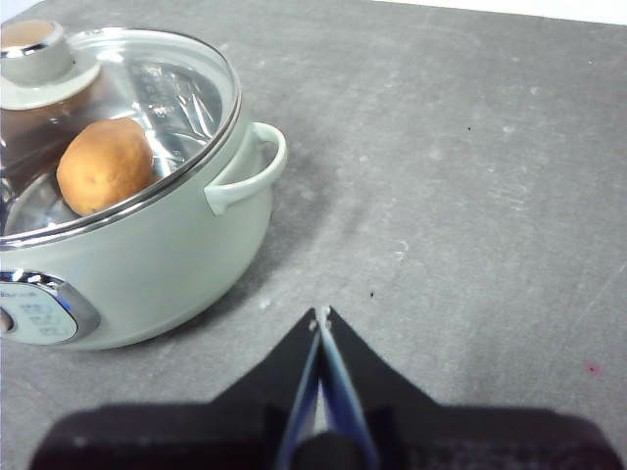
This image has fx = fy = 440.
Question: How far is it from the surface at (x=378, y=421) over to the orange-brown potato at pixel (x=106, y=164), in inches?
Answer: approx. 12.5in

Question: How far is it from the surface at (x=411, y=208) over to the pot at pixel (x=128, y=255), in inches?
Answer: approx. 9.8in

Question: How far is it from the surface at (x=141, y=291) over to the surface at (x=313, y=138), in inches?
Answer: approx. 10.7in

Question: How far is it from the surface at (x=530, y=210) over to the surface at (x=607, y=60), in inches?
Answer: approx. 11.5in

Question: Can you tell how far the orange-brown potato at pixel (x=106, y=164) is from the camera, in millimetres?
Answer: approx. 325mm

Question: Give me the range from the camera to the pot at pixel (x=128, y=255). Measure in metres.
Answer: approx. 0.259m

